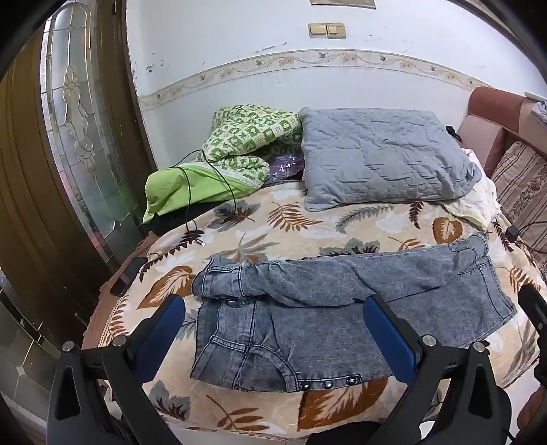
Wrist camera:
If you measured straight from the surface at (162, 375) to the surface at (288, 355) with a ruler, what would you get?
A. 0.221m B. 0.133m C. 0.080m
A
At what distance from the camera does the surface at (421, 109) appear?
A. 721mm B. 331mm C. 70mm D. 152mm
A
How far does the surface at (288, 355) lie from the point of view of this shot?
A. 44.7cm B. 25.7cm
B
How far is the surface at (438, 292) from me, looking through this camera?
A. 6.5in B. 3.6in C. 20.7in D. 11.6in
D
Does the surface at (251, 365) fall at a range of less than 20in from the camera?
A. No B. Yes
B
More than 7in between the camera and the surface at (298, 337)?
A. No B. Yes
B
